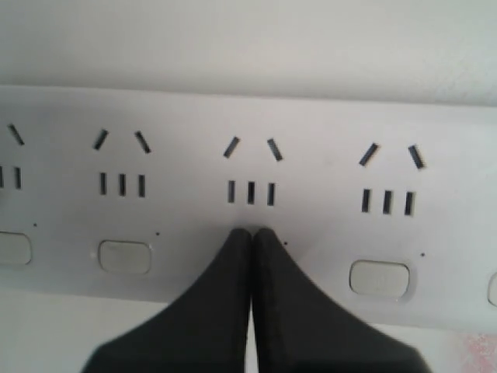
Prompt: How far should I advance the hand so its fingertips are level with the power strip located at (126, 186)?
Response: The power strip located at (126, 186) is 1.0 centimeters ahead.

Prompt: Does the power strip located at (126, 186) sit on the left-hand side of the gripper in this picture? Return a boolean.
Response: True

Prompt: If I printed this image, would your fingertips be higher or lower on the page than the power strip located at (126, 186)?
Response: In the image, the fingertips appear lower than the power strip located at (126, 186).

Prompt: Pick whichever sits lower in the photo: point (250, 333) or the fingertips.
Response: Point (250, 333) is lower in the photo.

